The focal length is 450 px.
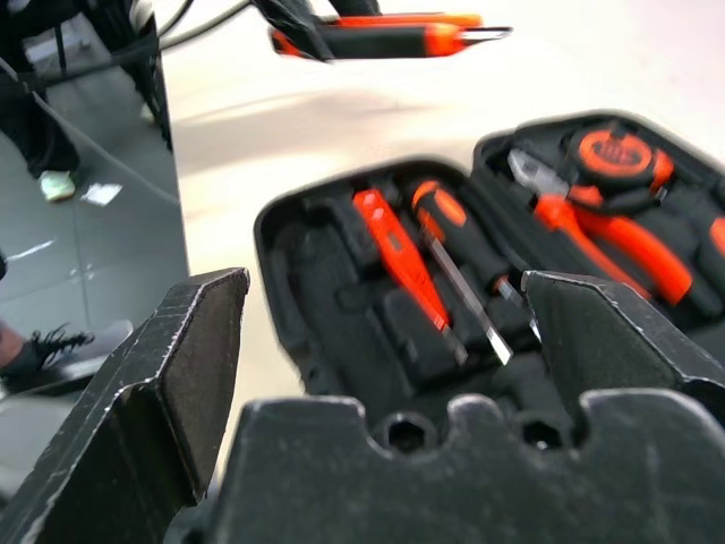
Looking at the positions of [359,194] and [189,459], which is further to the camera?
[359,194]

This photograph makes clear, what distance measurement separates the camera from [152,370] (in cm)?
5.8

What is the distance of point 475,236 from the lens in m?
0.252

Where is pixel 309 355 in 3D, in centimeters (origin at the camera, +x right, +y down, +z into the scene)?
(-2.2, 3.9, 20.5)

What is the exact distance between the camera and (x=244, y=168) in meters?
0.332

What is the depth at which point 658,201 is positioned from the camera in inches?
10.32

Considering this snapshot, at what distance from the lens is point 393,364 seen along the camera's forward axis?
22.0 centimetres

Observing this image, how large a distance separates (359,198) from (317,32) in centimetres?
9.9

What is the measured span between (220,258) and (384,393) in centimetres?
13.3

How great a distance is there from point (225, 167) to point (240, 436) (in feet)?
1.024

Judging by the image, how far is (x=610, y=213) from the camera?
0.827 ft

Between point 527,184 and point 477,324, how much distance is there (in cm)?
10.9

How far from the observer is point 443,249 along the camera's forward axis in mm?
254

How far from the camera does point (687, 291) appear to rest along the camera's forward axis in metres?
0.224

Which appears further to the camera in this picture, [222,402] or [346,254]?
[346,254]

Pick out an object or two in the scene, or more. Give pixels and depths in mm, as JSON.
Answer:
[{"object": "slim orange tester pen", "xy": [397, 255], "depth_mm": 245}]

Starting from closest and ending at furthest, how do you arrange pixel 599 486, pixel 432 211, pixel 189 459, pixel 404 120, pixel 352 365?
pixel 599 486 → pixel 189 459 → pixel 352 365 → pixel 432 211 → pixel 404 120

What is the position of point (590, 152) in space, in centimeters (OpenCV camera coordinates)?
(14.9, -7.5, 29.0)
